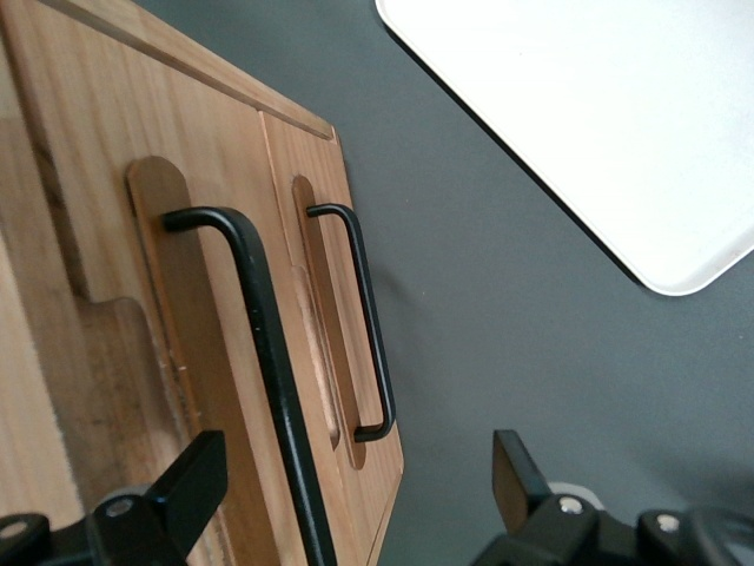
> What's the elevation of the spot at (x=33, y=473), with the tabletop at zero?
It's 33.5 cm up.
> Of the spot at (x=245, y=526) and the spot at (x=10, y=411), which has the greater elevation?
The spot at (x=10, y=411) is higher.
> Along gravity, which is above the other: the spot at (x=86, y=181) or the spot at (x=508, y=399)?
It's the spot at (x=86, y=181).
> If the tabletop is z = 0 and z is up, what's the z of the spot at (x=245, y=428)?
Its height is 26.0 cm.
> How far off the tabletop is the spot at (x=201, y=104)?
Its height is 22.6 cm.
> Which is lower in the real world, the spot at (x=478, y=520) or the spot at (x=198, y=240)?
The spot at (x=478, y=520) is lower.
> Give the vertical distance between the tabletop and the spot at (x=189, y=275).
It's 26.9 cm up.
